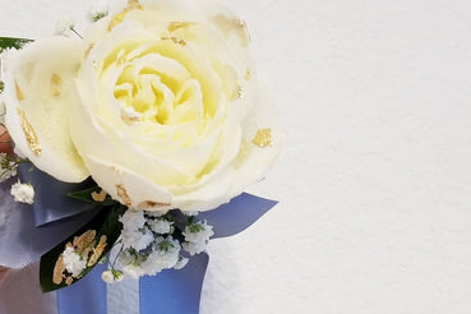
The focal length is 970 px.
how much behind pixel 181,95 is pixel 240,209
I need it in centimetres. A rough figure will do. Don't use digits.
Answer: Five centimetres
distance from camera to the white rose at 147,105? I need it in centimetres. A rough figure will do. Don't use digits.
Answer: Thirty-two centimetres
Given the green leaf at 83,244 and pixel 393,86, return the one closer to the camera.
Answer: The green leaf at 83,244
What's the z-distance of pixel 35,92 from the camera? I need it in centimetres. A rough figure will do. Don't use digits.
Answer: Thirty-three centimetres
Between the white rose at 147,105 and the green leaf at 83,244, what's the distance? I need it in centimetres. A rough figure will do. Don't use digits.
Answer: Six centimetres
